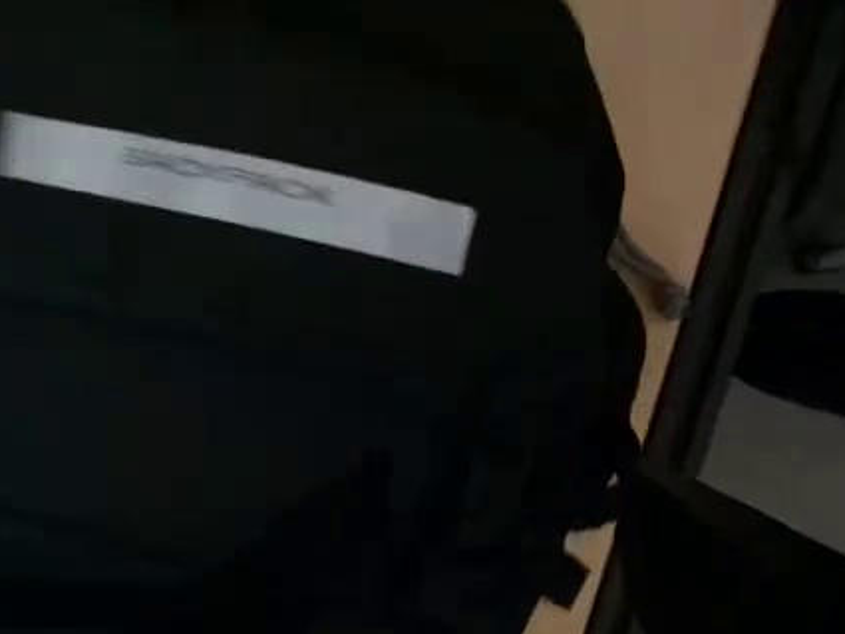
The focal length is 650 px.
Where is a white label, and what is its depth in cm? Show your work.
Position in the image: (321, 207)
Edges: (226, 221), (241, 153)
Span in pixels = √((241 - 226)² + (221 - 153)²) = 70 px
True span ≈ 1.9 cm
Distance from the camera = focal length × true span / span in pixels = 650 × 1.9 / 70 = 17.6 cm
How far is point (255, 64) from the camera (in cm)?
17.4
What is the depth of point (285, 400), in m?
0.196
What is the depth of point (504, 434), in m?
0.198
